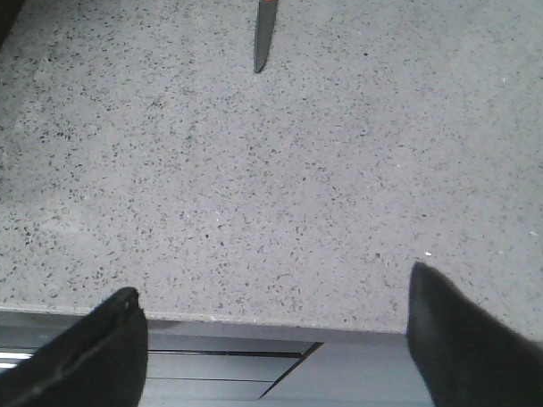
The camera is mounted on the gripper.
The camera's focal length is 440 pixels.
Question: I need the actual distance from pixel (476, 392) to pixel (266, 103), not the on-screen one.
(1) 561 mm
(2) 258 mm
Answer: (2)

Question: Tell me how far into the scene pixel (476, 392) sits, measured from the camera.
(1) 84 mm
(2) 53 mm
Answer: (1)

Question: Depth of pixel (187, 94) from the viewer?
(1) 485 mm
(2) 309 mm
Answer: (2)

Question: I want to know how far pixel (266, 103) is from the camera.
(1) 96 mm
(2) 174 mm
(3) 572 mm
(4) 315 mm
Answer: (4)

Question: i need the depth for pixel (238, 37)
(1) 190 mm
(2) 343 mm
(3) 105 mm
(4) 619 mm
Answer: (2)

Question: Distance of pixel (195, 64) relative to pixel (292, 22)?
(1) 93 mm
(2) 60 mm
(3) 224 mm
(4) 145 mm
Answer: (1)

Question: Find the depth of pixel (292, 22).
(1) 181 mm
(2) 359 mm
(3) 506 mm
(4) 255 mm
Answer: (2)

